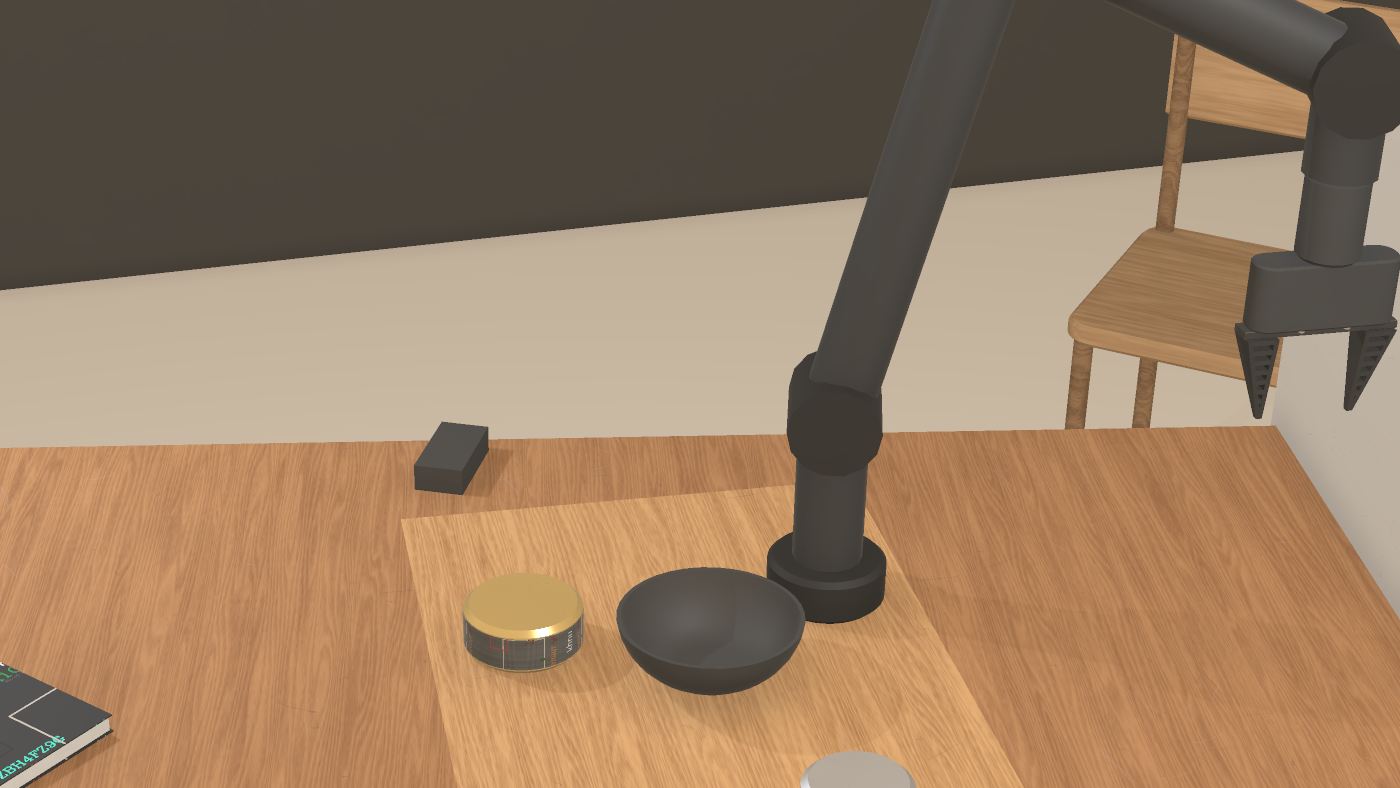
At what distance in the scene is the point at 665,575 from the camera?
5.518 ft

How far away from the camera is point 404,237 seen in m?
4.620

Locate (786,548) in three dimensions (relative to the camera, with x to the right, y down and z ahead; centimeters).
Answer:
(6.4, 11.4, 173.7)

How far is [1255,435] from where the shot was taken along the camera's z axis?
199.1cm

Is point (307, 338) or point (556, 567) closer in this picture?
point (556, 567)

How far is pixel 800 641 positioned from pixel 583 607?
0.158 m

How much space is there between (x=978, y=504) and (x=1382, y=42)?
1.747 feet

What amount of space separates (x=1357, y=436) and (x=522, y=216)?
3016mm

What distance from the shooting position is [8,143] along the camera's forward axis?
14.071ft

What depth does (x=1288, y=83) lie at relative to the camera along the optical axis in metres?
1.538

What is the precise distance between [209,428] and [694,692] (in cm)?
247.2

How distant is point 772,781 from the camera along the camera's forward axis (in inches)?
60.62

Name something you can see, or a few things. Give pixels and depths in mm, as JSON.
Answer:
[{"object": "can", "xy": [523, 622], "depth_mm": 1639}, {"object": "bowl", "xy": [710, 628], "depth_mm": 1687}]

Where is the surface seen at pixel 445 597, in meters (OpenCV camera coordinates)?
(-0.187, 0.149, 1.732)

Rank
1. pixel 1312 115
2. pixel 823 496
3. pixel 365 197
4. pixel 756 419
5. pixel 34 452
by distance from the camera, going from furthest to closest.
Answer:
1. pixel 365 197
2. pixel 756 419
3. pixel 34 452
4. pixel 823 496
5. pixel 1312 115

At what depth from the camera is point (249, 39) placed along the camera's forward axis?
4347 mm

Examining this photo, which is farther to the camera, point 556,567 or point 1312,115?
point 556,567

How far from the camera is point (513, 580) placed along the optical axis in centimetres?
168.9
